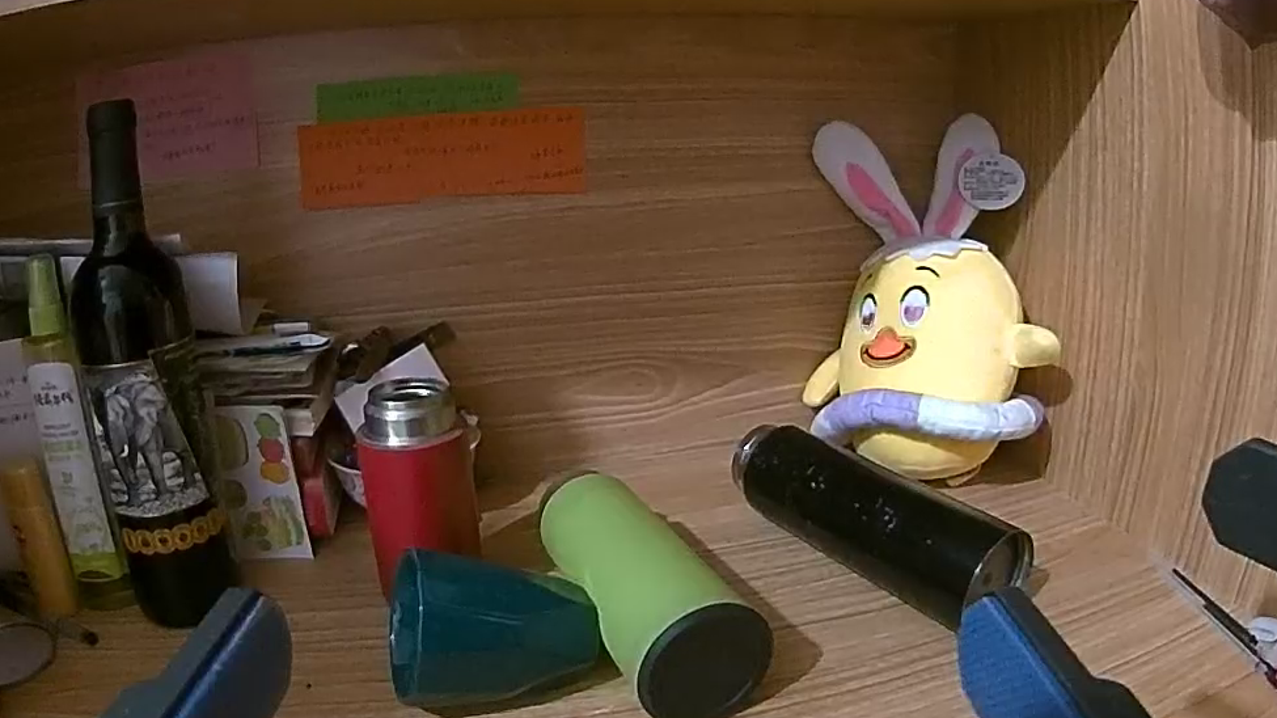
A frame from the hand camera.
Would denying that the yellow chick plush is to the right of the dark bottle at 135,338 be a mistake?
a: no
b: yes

b: yes

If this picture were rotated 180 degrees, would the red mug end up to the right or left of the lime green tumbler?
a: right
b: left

a: right

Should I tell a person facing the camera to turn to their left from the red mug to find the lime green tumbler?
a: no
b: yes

b: yes

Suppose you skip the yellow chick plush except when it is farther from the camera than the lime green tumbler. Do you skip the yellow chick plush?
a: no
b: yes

a: no

